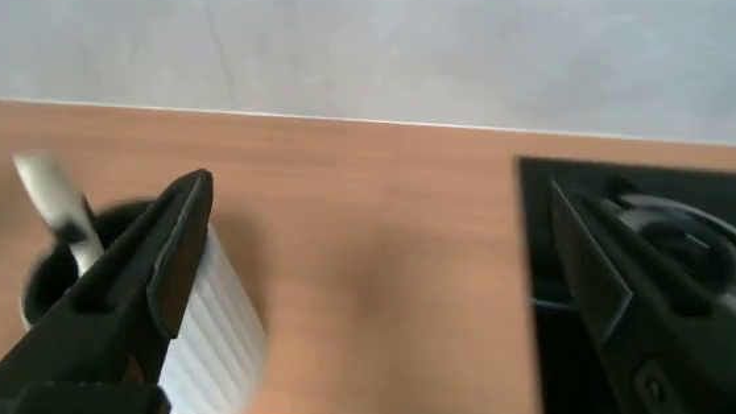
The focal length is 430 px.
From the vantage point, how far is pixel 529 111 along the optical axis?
662 mm

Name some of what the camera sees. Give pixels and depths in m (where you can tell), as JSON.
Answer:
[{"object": "counter", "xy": [385, 315], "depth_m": 0.479}, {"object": "white holder", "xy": [228, 328], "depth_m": 0.398}, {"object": "pale handle", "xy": [50, 190]}]

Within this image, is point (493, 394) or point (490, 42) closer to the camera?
point (493, 394)

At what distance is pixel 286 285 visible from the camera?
1.691 feet

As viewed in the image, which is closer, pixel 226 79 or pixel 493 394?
pixel 493 394

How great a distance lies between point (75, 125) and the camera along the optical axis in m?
0.81

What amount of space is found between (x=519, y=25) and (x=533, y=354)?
40.8cm

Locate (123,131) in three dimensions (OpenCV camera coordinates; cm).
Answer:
(-46.4, -14.4, 78.8)

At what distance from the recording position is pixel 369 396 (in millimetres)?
419

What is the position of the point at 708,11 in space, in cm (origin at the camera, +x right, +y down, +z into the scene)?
(40.6, -23.4, 52.7)

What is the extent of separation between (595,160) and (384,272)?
357mm

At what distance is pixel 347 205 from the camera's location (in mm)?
604

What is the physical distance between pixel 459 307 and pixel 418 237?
4.24 inches

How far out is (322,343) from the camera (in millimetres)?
461

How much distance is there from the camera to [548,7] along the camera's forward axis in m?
0.55

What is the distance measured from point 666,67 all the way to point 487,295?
0.40m

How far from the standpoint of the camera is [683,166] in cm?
61.3
